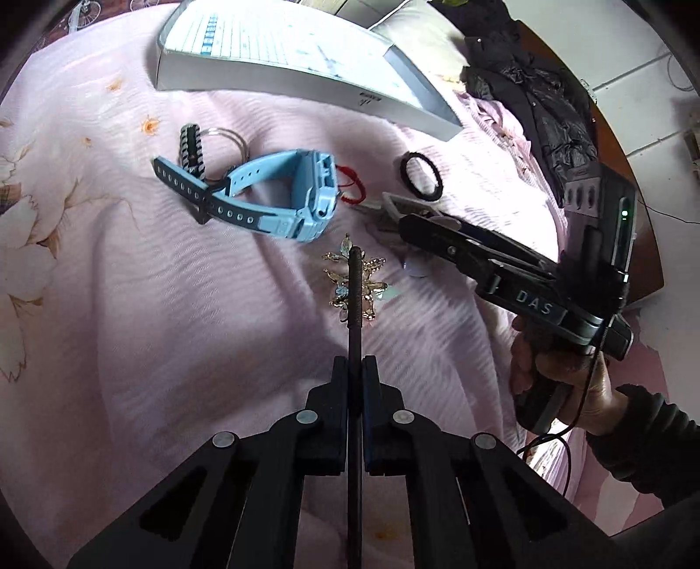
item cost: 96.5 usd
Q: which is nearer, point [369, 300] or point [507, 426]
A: point [369, 300]
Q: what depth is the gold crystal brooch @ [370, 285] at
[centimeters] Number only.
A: 17.2
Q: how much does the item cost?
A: 96.5 usd
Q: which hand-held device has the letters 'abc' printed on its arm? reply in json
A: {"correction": "the letters on the device's arm are 'DAS', not 'abc'", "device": "black hand-held gripper"}
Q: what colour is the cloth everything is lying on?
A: pale pink
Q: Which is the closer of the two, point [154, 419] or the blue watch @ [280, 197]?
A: point [154, 419]
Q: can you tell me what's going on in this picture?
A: a watch, a sparkly ornament, some bands and a shallow box are laid out on a floral cloth, with a gripper's jaws in front and a hand holding another black gripper on the right.
